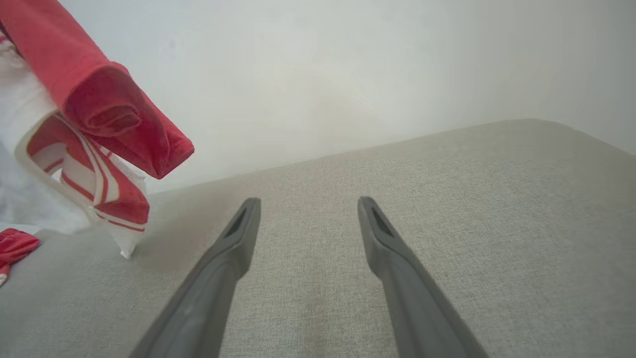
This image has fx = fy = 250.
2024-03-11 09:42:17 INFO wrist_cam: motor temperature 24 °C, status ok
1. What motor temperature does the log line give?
24 °C
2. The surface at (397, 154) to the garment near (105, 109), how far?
331 mm
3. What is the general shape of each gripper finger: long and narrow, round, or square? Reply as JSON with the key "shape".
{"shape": "long and narrow"}
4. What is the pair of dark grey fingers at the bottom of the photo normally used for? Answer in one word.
Gripping
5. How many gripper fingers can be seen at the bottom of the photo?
There are two gripper fingers.
